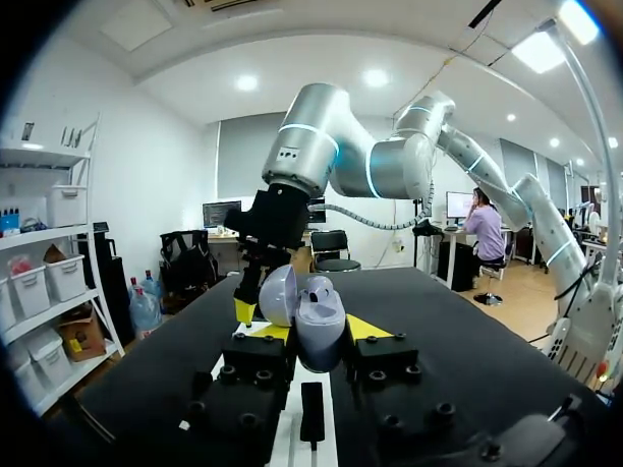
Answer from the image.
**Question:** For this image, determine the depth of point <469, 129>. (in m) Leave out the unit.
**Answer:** 2.606

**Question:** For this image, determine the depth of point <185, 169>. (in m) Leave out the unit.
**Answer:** 2.529

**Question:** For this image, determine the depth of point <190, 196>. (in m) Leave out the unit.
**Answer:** 2.690

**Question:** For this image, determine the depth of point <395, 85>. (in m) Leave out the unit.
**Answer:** 1.986

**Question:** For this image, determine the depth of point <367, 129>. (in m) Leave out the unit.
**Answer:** 2.861

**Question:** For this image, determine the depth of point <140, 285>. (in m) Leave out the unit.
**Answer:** 1.455

